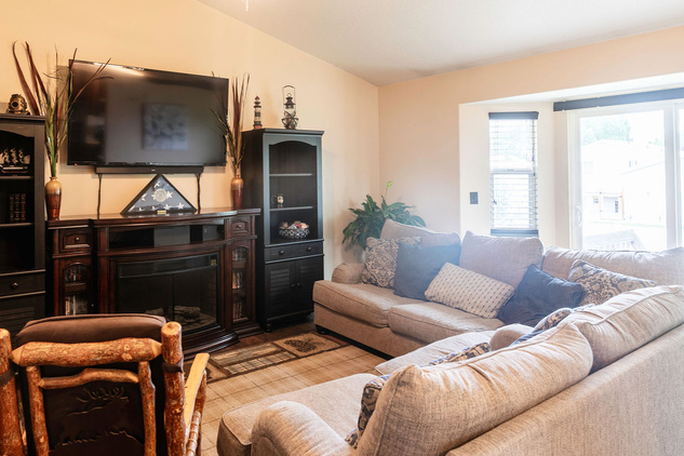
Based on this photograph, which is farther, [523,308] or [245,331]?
[245,331]

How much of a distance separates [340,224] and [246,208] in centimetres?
126

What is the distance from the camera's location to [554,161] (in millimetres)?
5005

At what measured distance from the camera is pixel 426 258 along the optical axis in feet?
12.8

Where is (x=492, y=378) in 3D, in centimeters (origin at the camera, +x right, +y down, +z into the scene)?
(36, 37, 133)

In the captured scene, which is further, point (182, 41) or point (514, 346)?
point (182, 41)

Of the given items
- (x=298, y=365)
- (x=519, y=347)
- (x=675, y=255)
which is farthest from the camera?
(x=298, y=365)

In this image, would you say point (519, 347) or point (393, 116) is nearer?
point (519, 347)

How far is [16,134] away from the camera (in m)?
2.97

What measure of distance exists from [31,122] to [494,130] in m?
4.11

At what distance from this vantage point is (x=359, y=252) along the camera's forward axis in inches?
215

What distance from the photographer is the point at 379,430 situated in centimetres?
126

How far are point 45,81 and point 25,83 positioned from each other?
0.14 m

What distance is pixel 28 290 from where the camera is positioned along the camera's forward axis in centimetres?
299

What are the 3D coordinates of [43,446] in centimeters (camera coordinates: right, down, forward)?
(-88, 64, 141)

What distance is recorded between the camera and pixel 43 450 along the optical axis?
141cm

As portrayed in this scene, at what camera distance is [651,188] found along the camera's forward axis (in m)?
4.48

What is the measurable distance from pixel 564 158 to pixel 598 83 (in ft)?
3.53

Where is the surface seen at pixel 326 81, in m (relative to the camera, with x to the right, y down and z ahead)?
(-0.18, -1.57, 5.05)

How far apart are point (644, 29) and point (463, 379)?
3.46m

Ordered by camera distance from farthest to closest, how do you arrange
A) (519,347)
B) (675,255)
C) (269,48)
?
(269,48) > (675,255) > (519,347)

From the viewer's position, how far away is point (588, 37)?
3.83 meters

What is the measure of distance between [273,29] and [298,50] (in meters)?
0.42
